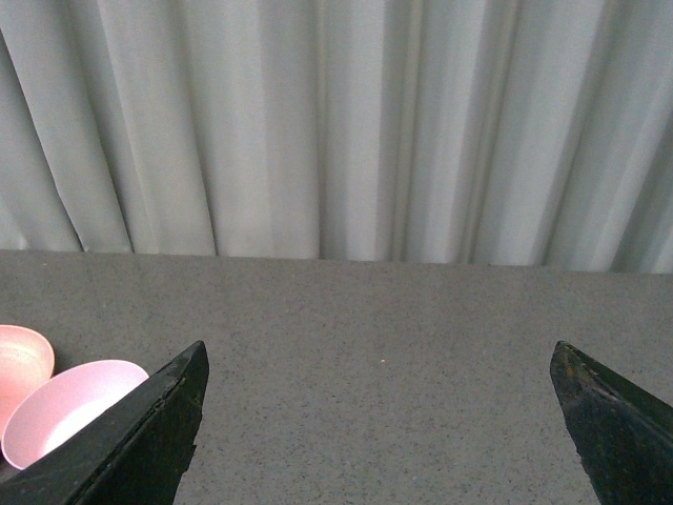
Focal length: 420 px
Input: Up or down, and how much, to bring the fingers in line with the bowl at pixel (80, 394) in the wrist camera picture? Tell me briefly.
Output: Move 260 millimetres down.
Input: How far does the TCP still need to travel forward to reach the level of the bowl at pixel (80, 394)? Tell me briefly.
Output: 217 millimetres along the approach axis.
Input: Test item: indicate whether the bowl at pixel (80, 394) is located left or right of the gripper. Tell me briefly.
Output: Left, as far as I can tell.
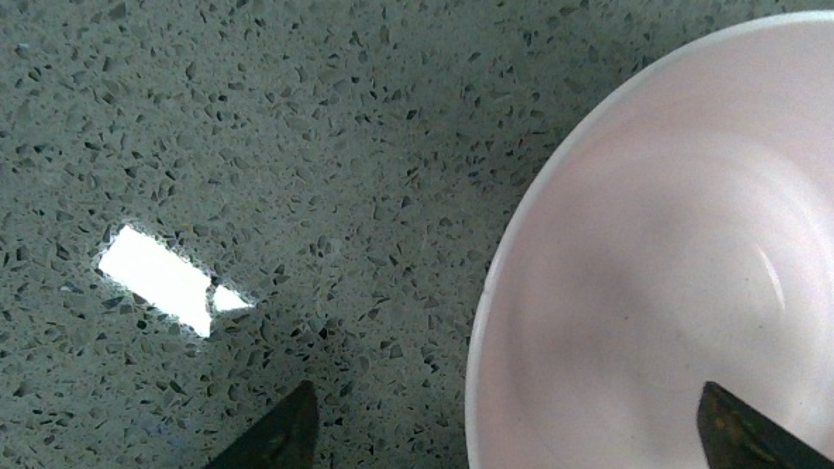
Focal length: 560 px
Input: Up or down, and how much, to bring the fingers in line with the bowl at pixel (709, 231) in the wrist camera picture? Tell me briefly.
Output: Move 12 millimetres up.
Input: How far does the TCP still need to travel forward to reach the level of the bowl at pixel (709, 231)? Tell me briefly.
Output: 42 millimetres along the approach axis.
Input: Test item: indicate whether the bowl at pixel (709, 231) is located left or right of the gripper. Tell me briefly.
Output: Right, as far as I can tell.
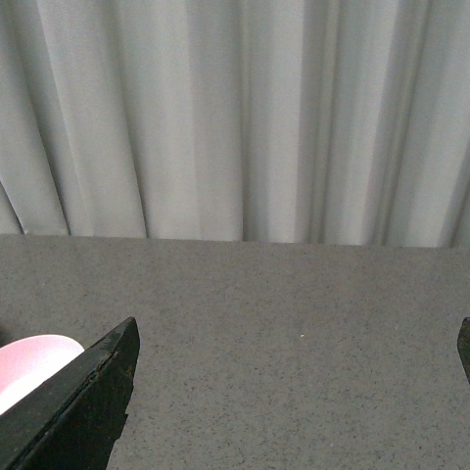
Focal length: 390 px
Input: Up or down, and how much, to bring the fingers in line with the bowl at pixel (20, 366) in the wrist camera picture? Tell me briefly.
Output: Move 261 millimetres down.
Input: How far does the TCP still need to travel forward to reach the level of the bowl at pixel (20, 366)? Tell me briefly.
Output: 218 millimetres along the approach axis.
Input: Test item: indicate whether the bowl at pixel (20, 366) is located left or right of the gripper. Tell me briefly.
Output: Left, as far as I can tell.
